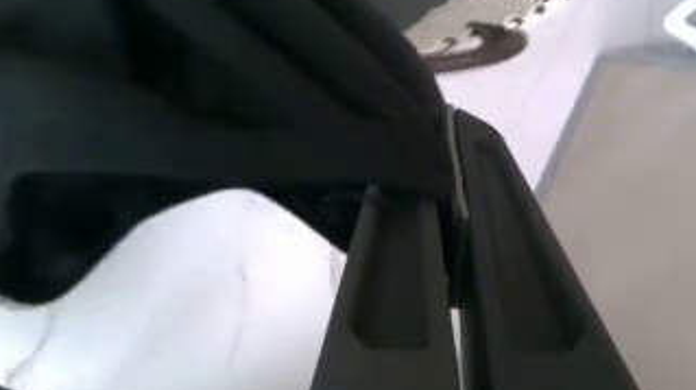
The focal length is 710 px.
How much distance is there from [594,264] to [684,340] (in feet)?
0.603

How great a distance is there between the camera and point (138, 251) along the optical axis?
0.856 metres

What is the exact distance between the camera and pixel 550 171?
1.248m

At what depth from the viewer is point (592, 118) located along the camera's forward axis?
124.2cm

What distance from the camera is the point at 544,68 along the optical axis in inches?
48.40

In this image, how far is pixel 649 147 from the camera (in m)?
1.149

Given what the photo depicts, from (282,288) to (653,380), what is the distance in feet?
1.723

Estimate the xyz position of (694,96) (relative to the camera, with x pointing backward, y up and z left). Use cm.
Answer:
(-114.0, 16.3, -57.6)

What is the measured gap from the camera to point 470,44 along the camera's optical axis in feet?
1.503

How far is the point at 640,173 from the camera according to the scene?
1135 millimetres

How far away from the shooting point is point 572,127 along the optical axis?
49.67 inches

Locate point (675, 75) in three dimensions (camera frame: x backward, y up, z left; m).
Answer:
(-1.185, 0.207, -0.565)

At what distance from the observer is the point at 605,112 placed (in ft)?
4.048

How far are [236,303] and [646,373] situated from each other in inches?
22.51

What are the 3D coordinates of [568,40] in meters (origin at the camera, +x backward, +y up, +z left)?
(-1.254, 0.282, -0.400)
